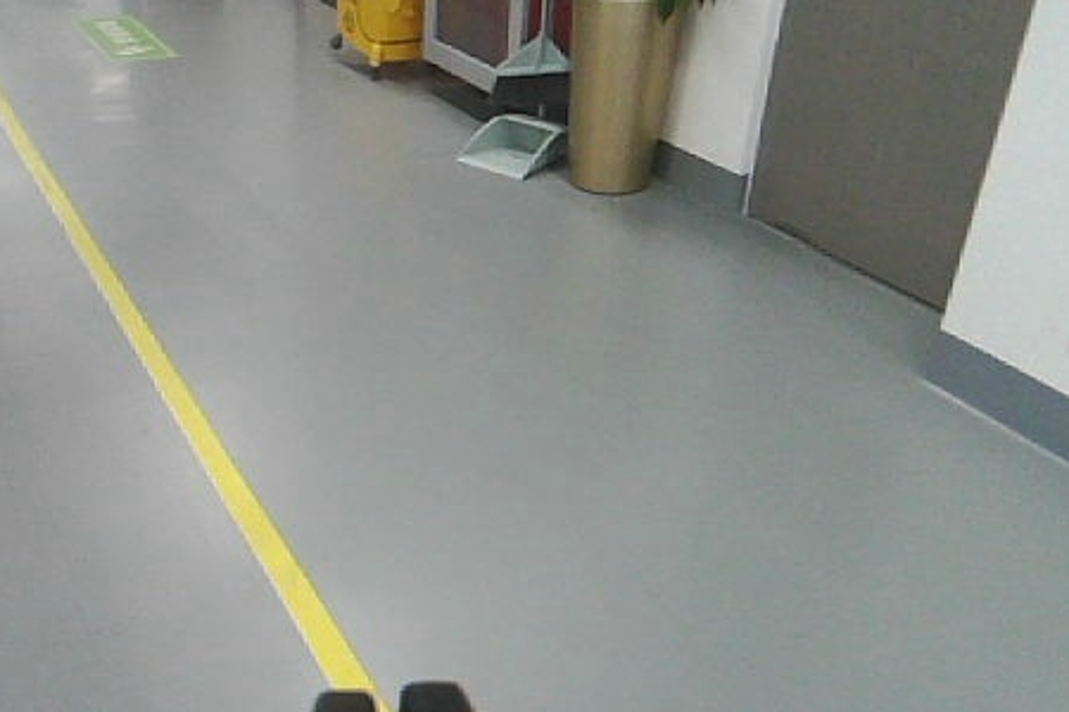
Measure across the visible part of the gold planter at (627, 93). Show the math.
Physical size ≈ 26.4 cm
Edge pixels: (571, 91), (668, 96)
Size in pixels = √((668 - 571)² + (96 - 91)²) = 97 px
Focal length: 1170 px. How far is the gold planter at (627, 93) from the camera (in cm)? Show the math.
Depth = focal length · physical size / size in pixels = 1170 · 26.4 / 97 = 318.4 cm
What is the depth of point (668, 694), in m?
1.59
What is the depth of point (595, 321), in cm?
260.5
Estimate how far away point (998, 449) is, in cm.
217.3
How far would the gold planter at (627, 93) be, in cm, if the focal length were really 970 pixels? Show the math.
Depth = focal length · physical size / size in pixels = 970 · 26.4 / 97 = 264.0 cm
